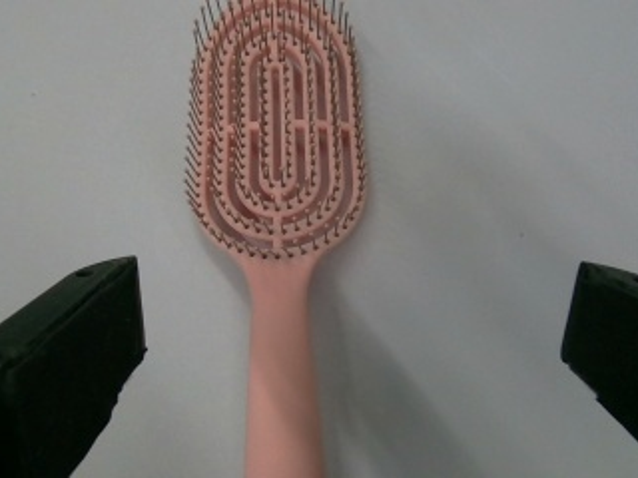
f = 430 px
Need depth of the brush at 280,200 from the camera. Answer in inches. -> Approx. 6.6 in
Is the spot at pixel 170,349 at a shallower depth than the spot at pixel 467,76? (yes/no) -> Yes
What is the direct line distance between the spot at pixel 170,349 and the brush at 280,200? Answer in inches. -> Approx. 2.9 in
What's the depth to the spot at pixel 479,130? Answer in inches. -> Approx. 7.6 in
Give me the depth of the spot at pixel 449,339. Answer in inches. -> Approx. 6.8 in
